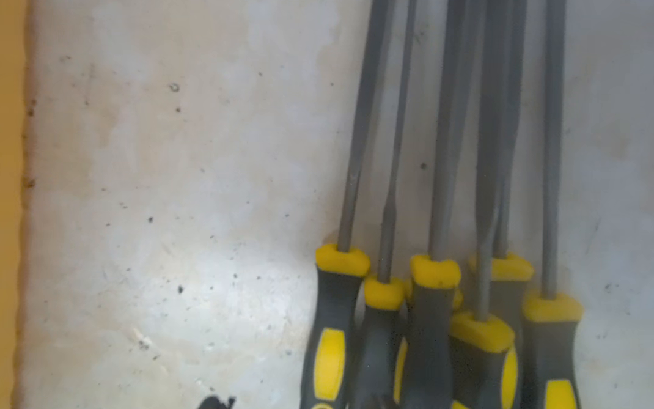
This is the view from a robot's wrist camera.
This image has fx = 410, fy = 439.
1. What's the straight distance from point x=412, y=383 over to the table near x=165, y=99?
4.2 inches.
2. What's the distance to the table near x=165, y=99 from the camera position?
4.9 inches.
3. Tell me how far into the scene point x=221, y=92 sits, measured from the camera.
4.8 inches.
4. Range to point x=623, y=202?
5.1 inches.
